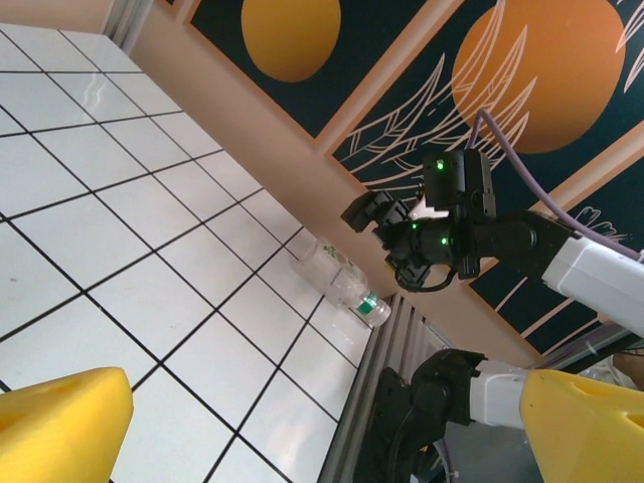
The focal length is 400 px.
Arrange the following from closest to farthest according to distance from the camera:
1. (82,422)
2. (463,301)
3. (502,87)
(82,422) → (502,87) → (463,301)

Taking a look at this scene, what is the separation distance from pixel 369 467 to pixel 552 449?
1.395 ft

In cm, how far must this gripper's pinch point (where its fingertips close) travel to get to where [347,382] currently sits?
46.2

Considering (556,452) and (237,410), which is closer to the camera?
(556,452)

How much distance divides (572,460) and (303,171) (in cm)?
70.2

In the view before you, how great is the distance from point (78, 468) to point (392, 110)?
26.33 inches

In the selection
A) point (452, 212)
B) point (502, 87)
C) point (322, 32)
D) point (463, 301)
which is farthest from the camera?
point (463, 301)

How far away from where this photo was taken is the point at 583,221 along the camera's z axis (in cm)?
64.0

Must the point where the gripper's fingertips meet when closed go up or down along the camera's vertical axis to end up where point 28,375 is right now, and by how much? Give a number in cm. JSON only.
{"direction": "down", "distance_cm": 6.8}

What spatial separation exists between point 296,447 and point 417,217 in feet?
1.01

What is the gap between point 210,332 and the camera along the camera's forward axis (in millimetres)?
441

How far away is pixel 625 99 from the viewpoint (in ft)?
1.84

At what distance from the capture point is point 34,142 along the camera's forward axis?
0.45 metres

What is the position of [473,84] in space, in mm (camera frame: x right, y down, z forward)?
(238, -248, 614)

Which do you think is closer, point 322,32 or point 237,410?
point 237,410

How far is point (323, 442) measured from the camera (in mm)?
442

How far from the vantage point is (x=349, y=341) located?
590 mm

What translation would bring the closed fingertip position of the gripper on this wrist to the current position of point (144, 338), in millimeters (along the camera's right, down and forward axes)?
(-173, 58, 293)

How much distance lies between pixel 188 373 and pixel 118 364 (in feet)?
0.22

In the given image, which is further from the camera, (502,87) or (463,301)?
(463,301)

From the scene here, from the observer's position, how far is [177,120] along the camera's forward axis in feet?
2.23

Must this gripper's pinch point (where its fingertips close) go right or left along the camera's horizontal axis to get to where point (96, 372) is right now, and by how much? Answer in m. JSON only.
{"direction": "left", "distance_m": 0.050}

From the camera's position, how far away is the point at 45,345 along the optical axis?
0.33m

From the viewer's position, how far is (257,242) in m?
0.60

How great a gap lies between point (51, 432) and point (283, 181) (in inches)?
28.24

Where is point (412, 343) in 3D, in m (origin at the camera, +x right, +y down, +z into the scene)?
(0.161, 0.175, 0.695)

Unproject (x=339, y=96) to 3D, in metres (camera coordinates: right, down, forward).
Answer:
(0.034, -0.254, 0.683)
